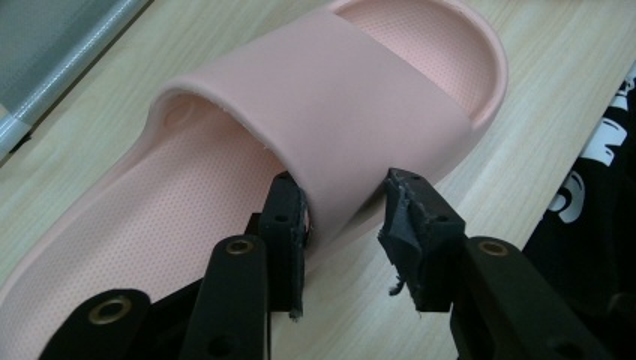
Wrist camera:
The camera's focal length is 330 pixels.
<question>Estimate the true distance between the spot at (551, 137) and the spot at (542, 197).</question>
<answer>Roughly 0.035 m.</answer>
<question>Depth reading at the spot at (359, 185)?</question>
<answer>Roughly 0.112 m.</answer>
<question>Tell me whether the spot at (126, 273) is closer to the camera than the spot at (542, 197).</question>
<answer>Yes.</answer>
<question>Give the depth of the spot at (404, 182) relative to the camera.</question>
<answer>Roughly 0.101 m.</answer>
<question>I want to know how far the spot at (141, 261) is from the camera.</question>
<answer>Roughly 0.151 m.</answer>
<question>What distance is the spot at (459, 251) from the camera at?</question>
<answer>Roughly 0.077 m.</answer>
